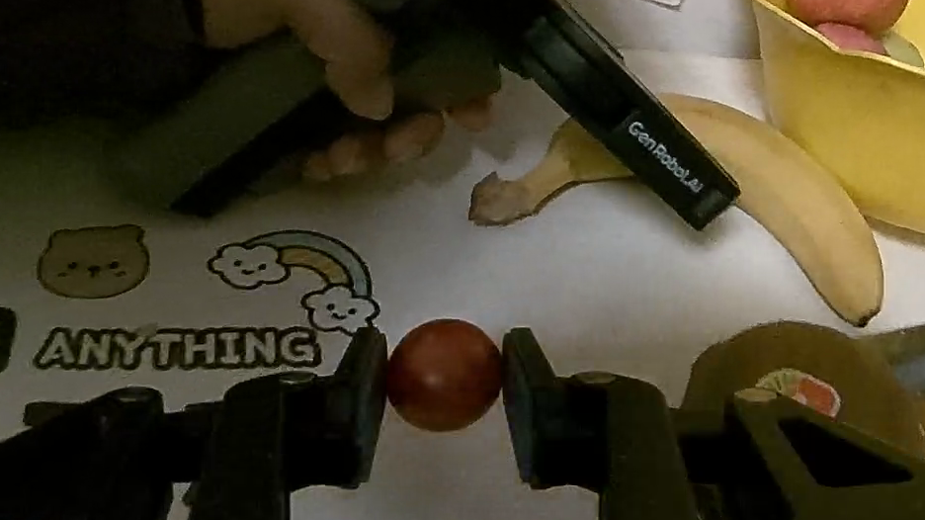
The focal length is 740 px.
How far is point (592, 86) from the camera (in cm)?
20.9
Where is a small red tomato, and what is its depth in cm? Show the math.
Pixel: (444, 370)
Endpoints: (444, 319), (444, 431)
Size in pixels = 431 − 319 = 112 px
Real size ≈ 2.0 cm
Depth = focal length × real size / size in pixels = 740 × 2.0 / 112 = 13.2 cm
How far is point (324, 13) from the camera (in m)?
0.200
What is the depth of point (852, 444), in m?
0.073
